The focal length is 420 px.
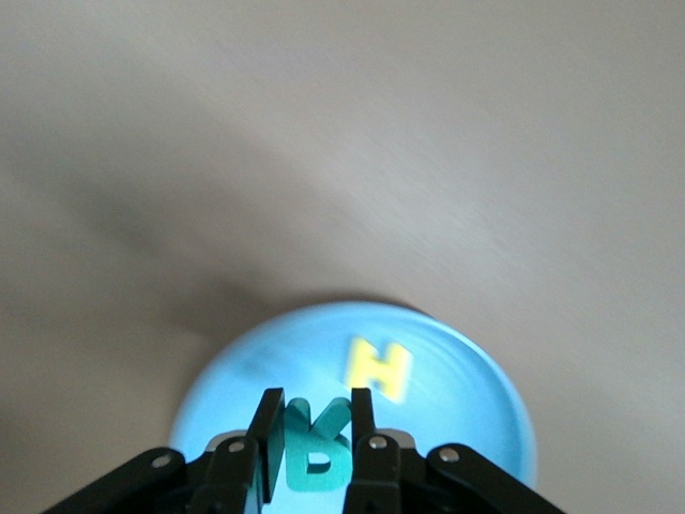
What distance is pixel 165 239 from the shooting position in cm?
21.8

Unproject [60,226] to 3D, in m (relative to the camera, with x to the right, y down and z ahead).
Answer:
(-0.148, -0.017, 0.213)

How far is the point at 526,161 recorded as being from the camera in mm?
227

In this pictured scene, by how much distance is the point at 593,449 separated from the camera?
0.854 feet

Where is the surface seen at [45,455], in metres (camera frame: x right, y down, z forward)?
(-0.169, 0.111, 0.232)

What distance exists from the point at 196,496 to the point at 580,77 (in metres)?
0.256

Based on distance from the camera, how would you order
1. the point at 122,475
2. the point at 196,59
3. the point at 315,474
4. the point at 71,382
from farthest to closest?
1. the point at 71,382
2. the point at 196,59
3. the point at 315,474
4. the point at 122,475

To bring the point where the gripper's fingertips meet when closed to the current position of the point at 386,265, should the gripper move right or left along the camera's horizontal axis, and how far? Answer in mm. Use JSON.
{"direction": "right", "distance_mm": 34}

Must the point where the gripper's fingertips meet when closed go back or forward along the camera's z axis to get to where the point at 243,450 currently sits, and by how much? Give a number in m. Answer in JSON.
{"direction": "back", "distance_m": 0.050}

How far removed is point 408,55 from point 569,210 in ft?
0.409

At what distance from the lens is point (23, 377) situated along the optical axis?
0.734ft

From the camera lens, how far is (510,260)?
23.6 cm

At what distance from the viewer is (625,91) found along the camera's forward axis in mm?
225

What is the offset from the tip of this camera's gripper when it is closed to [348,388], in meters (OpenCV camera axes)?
(0.013, 0.013, 0.069)

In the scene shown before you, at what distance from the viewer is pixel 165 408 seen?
9.15 inches

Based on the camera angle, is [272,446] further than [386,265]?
No

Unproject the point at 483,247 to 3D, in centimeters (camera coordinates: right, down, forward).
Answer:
(7.8, -0.6, 23.3)

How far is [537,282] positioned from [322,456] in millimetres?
154

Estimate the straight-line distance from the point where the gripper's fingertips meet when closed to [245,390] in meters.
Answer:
0.079

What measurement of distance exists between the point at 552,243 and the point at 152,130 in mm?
226

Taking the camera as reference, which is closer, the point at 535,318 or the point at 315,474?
the point at 315,474

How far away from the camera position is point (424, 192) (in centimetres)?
22.6

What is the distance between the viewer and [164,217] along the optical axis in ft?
0.711

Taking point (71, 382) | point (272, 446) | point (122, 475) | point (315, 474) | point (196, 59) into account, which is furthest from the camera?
point (71, 382)

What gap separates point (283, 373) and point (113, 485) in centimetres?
13.4

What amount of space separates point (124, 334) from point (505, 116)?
238mm

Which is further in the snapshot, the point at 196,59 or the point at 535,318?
the point at 535,318
